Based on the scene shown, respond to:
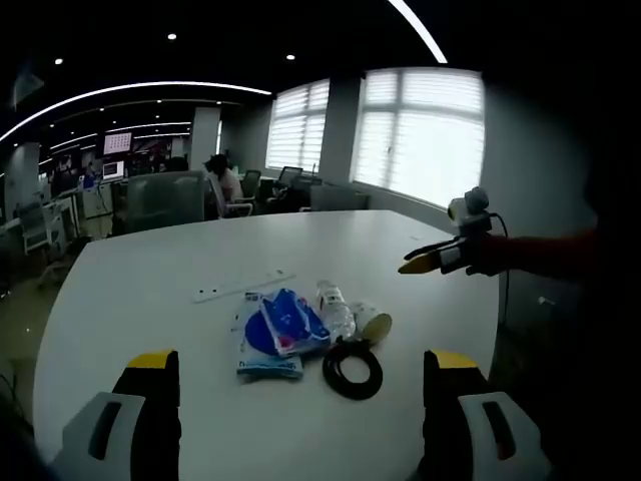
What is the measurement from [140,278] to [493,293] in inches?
46.47

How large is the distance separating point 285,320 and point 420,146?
8.392ft

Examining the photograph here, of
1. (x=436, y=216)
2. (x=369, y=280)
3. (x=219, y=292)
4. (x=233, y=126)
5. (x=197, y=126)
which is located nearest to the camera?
(x=219, y=292)

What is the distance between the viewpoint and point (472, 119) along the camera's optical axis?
4.654ft

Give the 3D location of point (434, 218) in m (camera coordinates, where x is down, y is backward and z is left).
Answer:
(-0.411, -2.134, -1.384)

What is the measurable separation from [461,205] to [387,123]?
107.64 inches

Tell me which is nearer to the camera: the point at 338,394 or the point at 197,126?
the point at 338,394

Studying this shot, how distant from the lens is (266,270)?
1.933ft

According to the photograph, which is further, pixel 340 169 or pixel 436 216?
pixel 340 169

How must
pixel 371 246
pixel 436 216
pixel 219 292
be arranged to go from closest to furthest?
1. pixel 219 292
2. pixel 371 246
3. pixel 436 216

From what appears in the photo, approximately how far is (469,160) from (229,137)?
6071 mm

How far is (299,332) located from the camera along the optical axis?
0.35 meters

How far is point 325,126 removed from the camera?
3.10 metres

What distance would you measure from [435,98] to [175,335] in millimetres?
2909

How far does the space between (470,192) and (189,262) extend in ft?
2.34

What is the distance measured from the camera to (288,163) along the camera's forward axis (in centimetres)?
403.6

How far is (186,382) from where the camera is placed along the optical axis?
0.25 metres

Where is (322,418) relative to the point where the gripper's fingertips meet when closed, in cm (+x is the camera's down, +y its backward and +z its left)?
(18.1, -11.3, -1.5)

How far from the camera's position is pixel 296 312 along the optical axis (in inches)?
15.35

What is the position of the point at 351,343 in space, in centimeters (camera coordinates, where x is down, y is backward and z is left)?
(16.6, -37.2, -7.1)

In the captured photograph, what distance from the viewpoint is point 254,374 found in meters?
0.29

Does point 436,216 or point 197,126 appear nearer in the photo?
point 436,216

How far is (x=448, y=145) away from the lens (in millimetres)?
1769

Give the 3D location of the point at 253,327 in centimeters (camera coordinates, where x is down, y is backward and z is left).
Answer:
(13.8, -38.1, 11.4)

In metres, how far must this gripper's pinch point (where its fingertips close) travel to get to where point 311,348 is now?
0.24

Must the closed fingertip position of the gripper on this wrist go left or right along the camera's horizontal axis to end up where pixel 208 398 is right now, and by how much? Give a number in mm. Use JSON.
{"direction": "left", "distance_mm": 153}

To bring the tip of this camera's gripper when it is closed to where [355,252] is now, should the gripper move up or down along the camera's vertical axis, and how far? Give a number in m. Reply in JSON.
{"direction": "up", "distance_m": 0.061}
